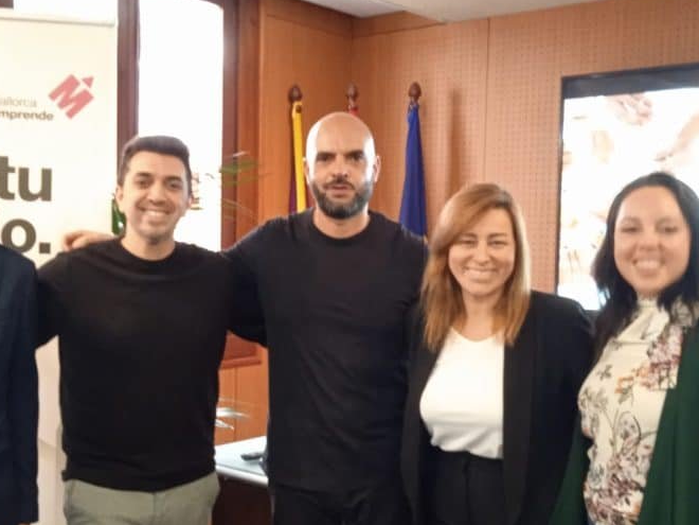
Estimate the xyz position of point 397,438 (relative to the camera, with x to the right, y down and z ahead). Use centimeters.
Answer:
(12, 44, 211)

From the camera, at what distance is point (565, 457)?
1.86 m

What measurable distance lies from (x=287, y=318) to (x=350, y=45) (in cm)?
320

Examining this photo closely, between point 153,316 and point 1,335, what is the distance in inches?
14.1

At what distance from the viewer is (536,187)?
4.36 m

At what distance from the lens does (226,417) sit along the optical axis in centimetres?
412

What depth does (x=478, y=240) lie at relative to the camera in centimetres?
196

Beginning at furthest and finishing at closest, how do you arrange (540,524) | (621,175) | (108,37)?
(621,175) → (108,37) → (540,524)

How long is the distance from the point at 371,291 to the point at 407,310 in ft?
0.34

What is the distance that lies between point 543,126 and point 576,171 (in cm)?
35

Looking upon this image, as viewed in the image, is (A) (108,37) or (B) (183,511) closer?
(B) (183,511)

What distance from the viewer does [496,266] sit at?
194 cm

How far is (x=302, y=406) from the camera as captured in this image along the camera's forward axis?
2.12 m

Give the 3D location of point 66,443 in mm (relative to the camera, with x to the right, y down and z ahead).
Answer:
(-691, 442, 2046)

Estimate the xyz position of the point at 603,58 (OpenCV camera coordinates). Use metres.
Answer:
(1.20, -0.96, 4.13)

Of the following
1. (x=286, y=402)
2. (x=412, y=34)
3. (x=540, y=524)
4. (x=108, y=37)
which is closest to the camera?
(x=540, y=524)

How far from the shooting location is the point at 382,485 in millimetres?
2066

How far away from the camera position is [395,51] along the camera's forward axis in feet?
16.0

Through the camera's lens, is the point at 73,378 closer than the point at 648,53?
Yes

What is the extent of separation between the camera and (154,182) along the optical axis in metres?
2.06

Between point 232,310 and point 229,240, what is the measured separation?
7.34 feet

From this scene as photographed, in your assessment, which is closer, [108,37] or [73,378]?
[73,378]

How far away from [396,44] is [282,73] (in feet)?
2.33
